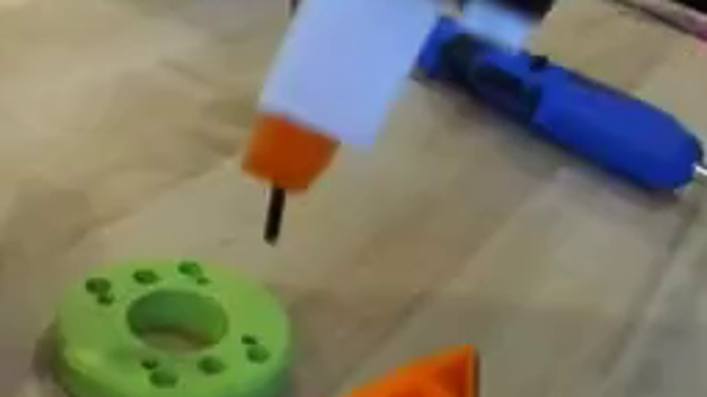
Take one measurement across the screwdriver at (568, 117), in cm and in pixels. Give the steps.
Physical size ≈ 4.5 cm
Edges: (555, 145), (588, 78)
Size in the image = √((588 − 555)² + (145 − 78)²) = 75 px
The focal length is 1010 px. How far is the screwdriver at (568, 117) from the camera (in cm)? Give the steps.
Distance = focal length × physical size / size in the image = 1010 × 4.5 / 75 = 60.6 cm
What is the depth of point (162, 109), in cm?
55.0
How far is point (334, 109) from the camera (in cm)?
26.6
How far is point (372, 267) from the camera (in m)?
0.48
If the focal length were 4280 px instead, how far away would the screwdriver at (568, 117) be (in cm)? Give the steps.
Distance = focal length × physical size / size in the image = 4280 × 4.5 / 75 = 256.8 cm
